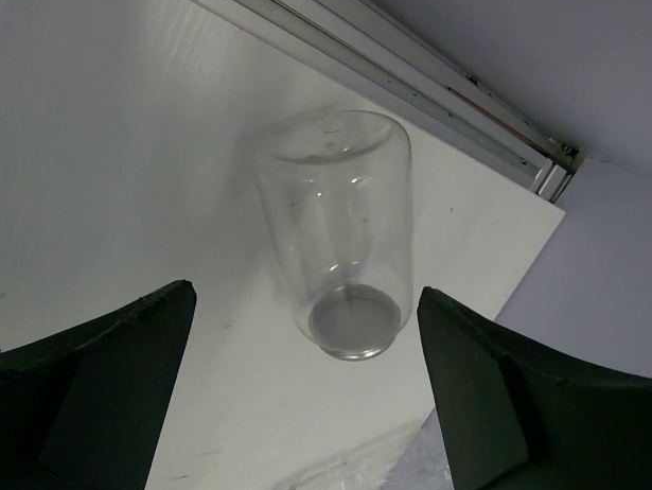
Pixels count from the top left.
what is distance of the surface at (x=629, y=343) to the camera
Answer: about 13.2 in
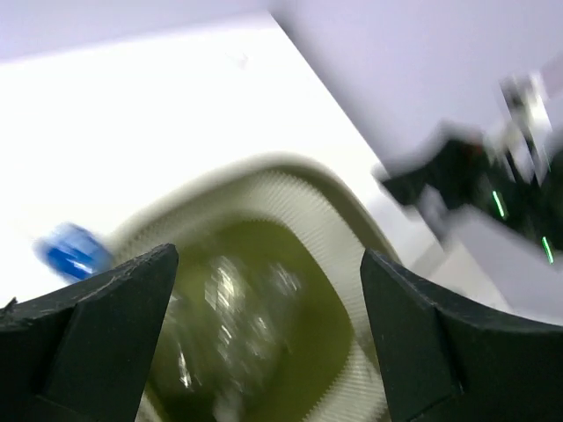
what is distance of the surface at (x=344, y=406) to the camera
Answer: about 13.0 in
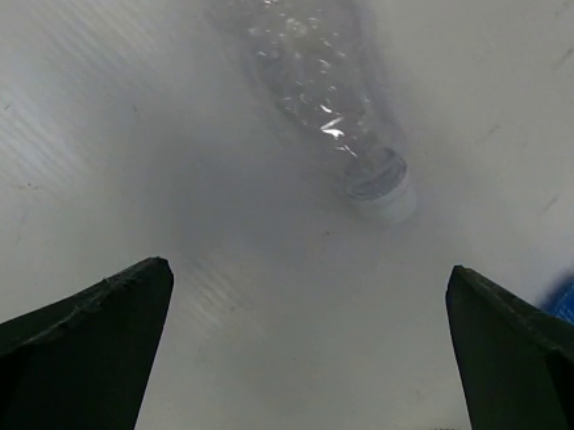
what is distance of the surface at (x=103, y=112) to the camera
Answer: about 9.7 in
